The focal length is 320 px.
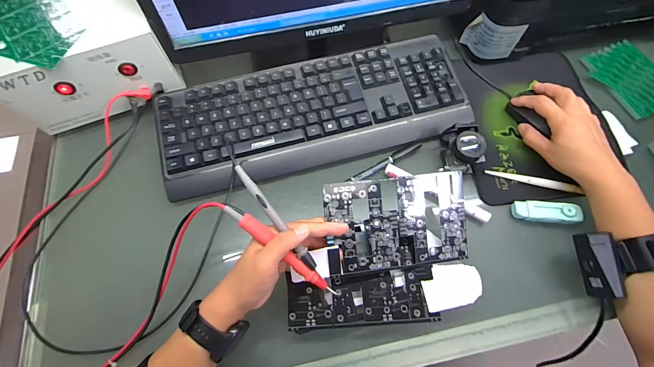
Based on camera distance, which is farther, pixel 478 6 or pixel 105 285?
pixel 478 6

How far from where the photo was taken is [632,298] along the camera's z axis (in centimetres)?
34.2

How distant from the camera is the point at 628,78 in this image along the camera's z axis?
19.26 inches

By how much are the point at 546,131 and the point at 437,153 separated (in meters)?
0.139

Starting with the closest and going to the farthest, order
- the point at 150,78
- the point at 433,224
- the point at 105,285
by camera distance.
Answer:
the point at 433,224
the point at 105,285
the point at 150,78

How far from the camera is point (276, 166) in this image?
43.7 centimetres

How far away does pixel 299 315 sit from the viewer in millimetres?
355

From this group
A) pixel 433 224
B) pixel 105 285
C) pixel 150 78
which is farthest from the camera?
pixel 150 78

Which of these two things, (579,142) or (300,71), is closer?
(579,142)

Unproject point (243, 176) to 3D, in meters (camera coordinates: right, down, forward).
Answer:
(-0.084, -0.007, 0.323)

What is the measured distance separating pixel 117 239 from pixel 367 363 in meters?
0.357

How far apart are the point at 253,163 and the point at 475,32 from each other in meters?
0.386

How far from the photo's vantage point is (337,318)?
1.155 feet

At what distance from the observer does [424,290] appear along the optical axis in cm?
35.9

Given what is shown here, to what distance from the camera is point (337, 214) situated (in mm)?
351

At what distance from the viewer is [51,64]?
0.373 metres

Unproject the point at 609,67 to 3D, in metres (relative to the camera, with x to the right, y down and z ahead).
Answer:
(0.435, -0.178, 0.494)

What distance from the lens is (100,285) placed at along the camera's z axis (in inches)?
16.15

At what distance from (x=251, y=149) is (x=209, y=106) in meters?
0.090

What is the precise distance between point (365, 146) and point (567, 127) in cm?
24.8

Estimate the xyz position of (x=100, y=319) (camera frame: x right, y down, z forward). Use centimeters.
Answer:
(-28.1, 16.8, 39.7)

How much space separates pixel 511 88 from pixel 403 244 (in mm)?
321

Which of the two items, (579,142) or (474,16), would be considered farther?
(474,16)
